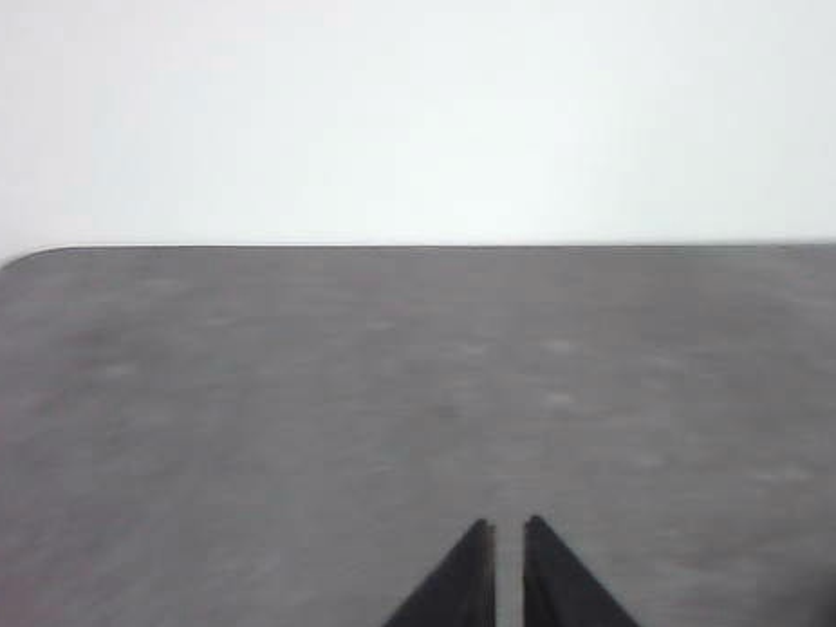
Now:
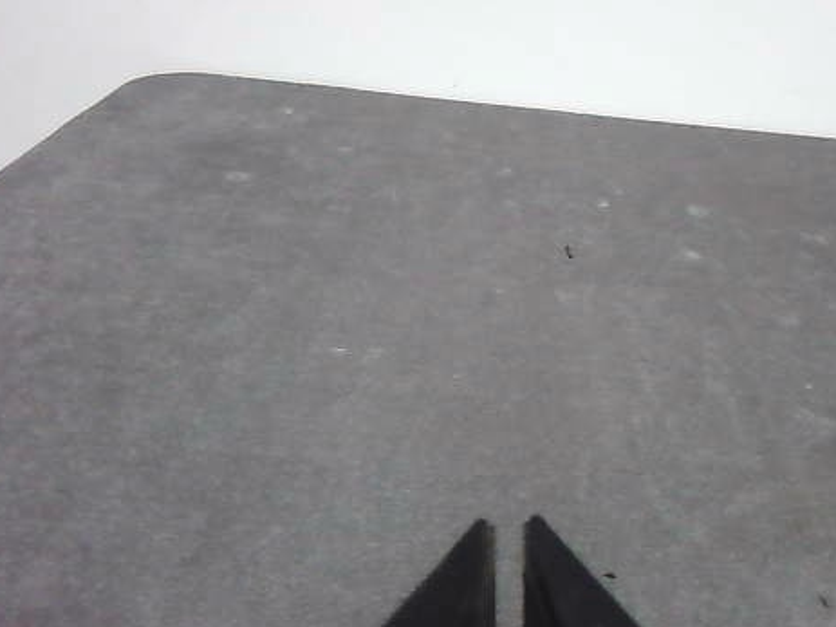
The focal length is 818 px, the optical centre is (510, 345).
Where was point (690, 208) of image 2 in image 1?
[553, 344]
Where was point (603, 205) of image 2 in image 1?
[473, 352]
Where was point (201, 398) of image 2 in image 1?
out of view
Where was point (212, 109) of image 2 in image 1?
[80, 290]
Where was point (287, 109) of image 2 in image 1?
[158, 280]
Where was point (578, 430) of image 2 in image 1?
hidden
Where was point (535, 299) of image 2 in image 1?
[415, 474]
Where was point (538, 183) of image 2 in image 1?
[411, 335]
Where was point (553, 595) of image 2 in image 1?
on the gripper
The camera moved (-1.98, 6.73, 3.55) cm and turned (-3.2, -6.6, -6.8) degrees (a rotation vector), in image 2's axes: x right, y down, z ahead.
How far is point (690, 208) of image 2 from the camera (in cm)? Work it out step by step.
In image 1: (553, 344)
Lens distortion: small
With the camera's turn undone = (553, 344) rotated by (3.2, 6.6, 6.8) degrees = (651, 309)
Disparity in y = 309 − 208 = 101 px
Pixels from centre = 309 − 345 = -36 px
Depth = (focal length × move down − pixels from centre × move ahead) ÷ disparity = (818 × 6.73 − (-36) × 3.55) ÷ 101 = (5505.14 − (-127.8)) ÷ 101 = 5632.94 ÷ 101 = 55.8 cm
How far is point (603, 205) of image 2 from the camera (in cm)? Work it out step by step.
In image 1: (473, 352)
Lens distortion: small
With the camera's turn undone = (473, 352) rotated by (3.2, 6.6, 6.8) degrees = (569, 307)
Disparity in y = 307 − 205 = 102 px
Pixels from centre = 307 − 345 = -38 px
Depth = (focal length × move down − pixels from centre × move ahead) ÷ disparity = (818 × 6.73 − (-38) × 3.55) ÷ 102 = (5505.14 − (-134.9)) ÷ 102 = 5640.04 ÷ 102 = 55.3 cm
